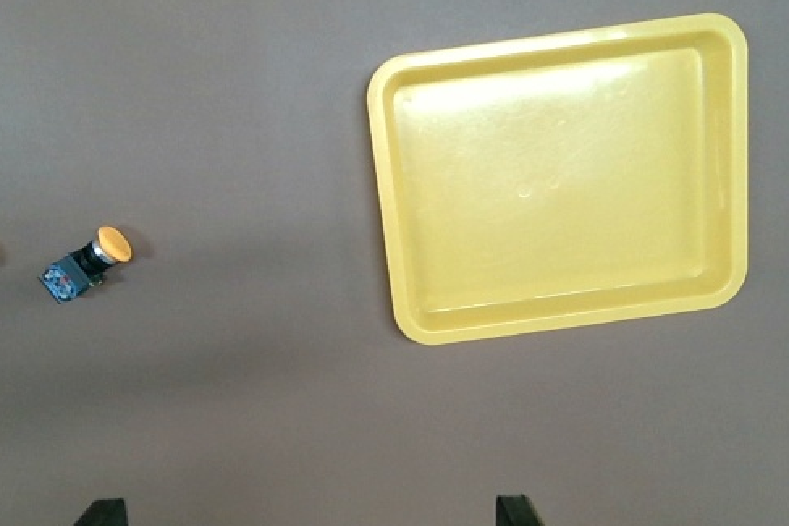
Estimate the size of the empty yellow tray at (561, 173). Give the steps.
True span ≈ 33.7 cm
Edge pixels: (378, 204), (747, 156)
Span in pixels = sqrt((747 - 378)^2 + (204 - 156)^2) = 372 px
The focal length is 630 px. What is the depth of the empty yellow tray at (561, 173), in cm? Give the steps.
Distance from the camera = focal length * true span / span in pixels = 630 * 33.7 / 372 = 57.1 cm
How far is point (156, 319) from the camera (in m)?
0.614
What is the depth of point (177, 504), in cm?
65.9
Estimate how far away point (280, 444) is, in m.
0.644
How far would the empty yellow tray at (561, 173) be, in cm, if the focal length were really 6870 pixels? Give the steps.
Distance from the camera = focal length * true span / span in pixels = 6870 * 33.7 / 372 = 622.4 cm
